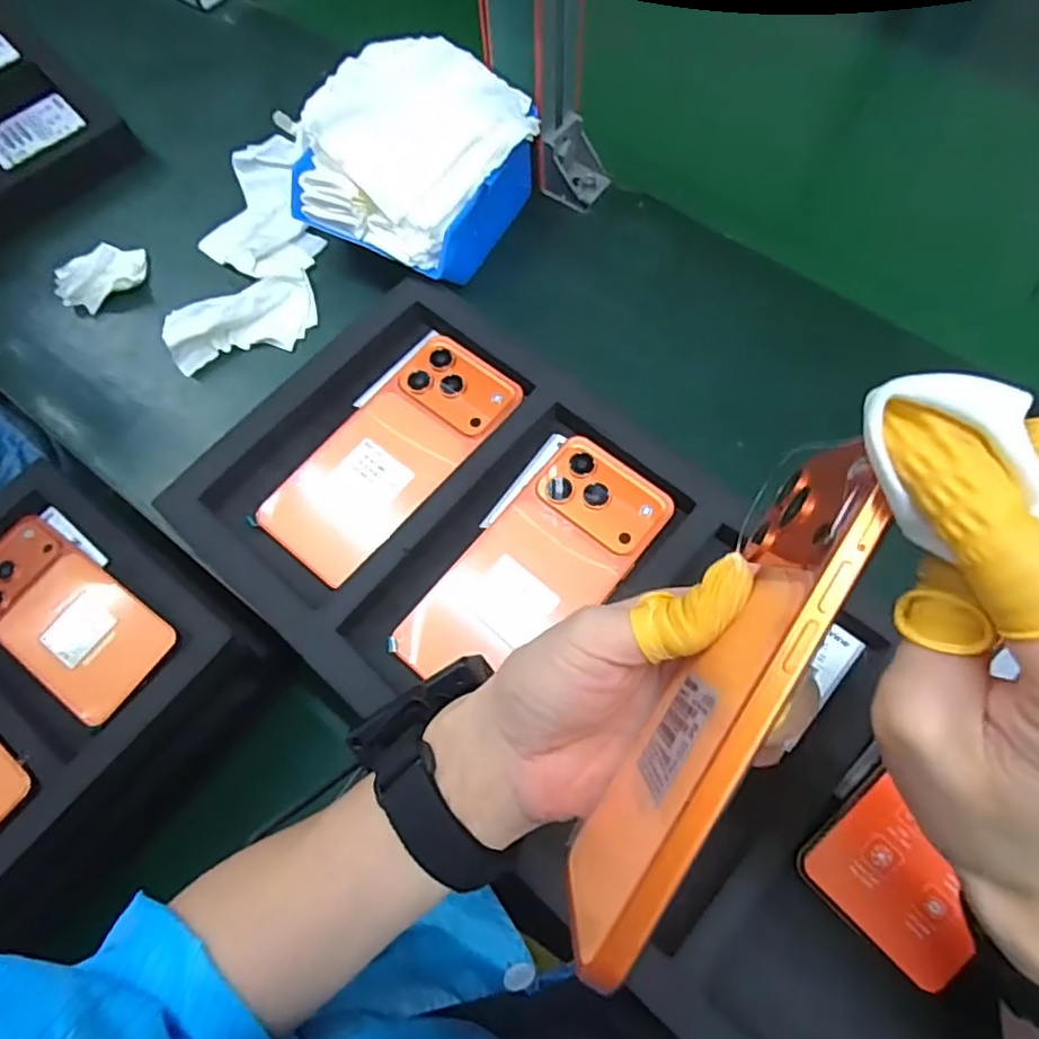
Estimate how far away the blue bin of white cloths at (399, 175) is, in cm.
44.7
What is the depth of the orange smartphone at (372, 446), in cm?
39.8
